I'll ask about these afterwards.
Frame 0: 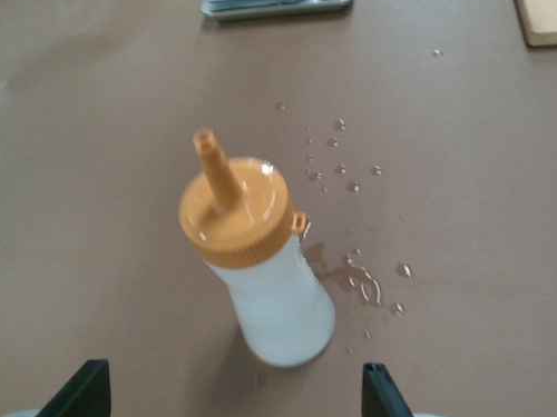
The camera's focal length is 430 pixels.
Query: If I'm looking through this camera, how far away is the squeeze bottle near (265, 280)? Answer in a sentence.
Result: The distance from the camera to the squeeze bottle near (265, 280) is 0.216 m.
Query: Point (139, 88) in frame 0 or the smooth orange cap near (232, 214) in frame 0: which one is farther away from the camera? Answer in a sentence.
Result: Seen from the camera, of point (139, 88) in frame 0 and the smooth orange cap near (232, 214) in frame 0 the further one is point (139, 88) in frame 0.
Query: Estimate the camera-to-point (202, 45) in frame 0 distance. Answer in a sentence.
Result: The camera sees point (202, 45) in frame 0 at a depth of 0.565 m.
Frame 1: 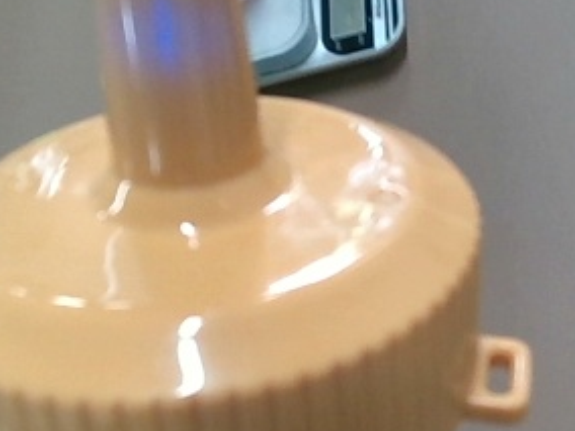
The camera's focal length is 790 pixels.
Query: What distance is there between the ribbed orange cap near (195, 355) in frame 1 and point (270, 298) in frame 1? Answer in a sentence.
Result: Measured point to point, the ribbed orange cap near (195, 355) in frame 1 and point (270, 298) in frame 1 are 0.012 m apart.
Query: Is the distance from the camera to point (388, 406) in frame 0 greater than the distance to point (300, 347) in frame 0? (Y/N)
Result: N
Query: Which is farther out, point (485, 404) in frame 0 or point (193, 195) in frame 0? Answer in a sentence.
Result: As for point (485, 404) in frame 0 and point (193, 195) in frame 0, the farther away is point (485, 404) in frame 0.
